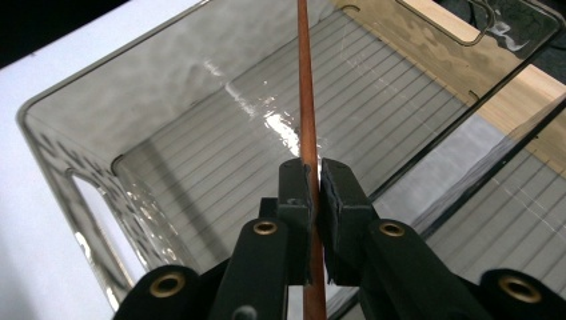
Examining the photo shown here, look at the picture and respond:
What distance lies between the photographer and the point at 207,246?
0.193 metres

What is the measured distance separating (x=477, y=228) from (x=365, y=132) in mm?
96

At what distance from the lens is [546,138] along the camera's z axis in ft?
0.652

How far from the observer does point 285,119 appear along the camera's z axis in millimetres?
226

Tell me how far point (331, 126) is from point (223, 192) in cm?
9.4

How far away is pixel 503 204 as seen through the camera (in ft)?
0.624

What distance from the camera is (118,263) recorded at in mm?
131

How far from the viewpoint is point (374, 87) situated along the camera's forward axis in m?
0.232

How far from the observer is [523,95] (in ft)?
0.705

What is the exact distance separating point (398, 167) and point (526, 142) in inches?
3.22

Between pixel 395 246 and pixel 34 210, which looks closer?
pixel 395 246

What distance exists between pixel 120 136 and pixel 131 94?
0.037 m

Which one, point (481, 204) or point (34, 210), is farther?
point (34, 210)

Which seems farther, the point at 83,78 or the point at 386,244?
the point at 83,78

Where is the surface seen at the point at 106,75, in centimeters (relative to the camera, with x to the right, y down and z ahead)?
(-10.5, -5.0, 17.1)

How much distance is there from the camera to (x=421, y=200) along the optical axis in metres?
0.195

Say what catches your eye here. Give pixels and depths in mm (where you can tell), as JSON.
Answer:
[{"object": "smooth reddish wooden chopstick", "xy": [306, 100]}, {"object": "glossy smoked-plastic bin", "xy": [166, 100], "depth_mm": 214}]

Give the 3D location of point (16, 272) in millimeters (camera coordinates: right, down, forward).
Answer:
(-180, 76, 195)
